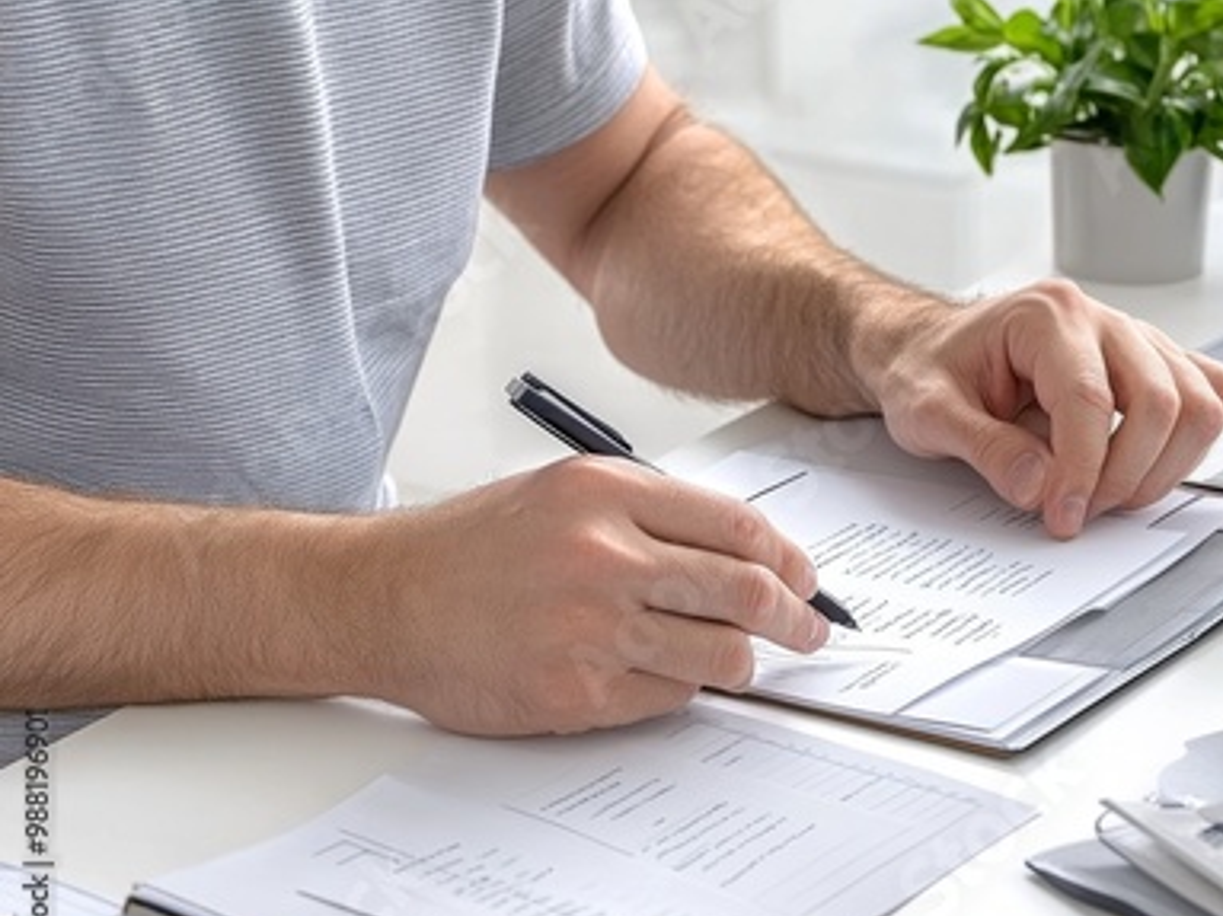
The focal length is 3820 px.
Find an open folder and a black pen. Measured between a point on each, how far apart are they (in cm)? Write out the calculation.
Open folder: at (991, 582), depth ≈ 137.1 cm
Black pen: at (611, 445), depth ≈ 134.0 cm
Offset in the image plane ≈ 14.3 cm
Depth offset = 137.1 - 134.0 = 3.1 cm
Total distance = √(offset in the image plane² + depth offset²) = √(14.3² + 3.1²) = 14.6 cm
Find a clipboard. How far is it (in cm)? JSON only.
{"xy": [1077, 636], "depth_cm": 133.1}
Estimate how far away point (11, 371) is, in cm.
147.2
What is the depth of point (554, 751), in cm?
125.5
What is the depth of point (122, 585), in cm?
131.3
